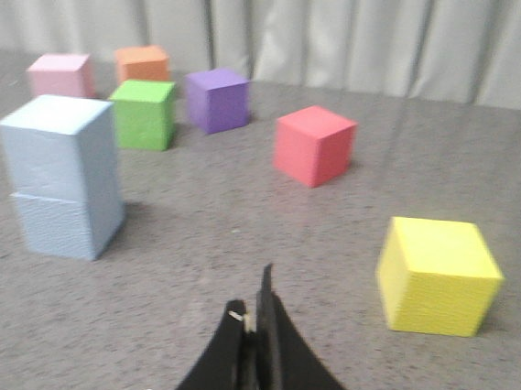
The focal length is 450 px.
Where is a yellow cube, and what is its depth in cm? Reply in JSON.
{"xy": [437, 274], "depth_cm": 29.7}
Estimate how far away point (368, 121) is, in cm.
63.4
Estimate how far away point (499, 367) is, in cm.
31.0
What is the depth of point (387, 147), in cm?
57.2
